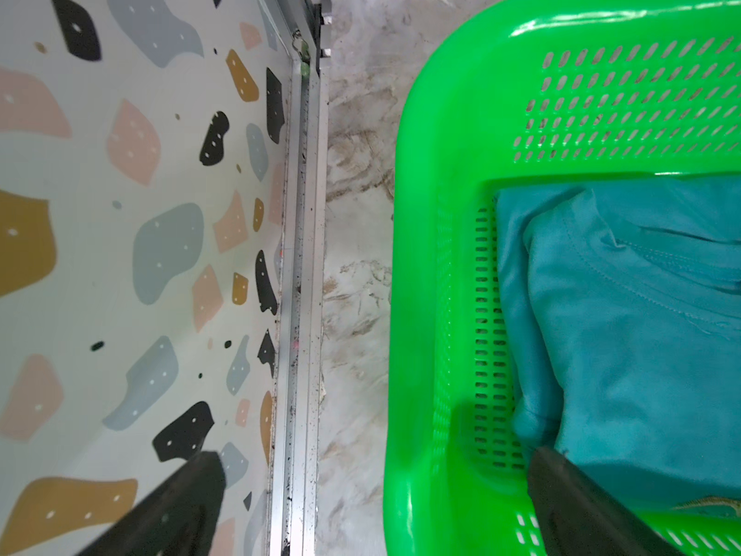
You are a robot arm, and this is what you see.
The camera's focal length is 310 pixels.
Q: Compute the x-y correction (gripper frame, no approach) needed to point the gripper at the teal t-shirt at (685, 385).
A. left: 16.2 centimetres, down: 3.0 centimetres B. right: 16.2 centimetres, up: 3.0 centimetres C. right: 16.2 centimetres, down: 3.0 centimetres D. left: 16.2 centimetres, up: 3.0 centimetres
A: C
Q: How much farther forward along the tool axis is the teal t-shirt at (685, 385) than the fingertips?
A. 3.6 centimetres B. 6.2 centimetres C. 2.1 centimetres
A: B
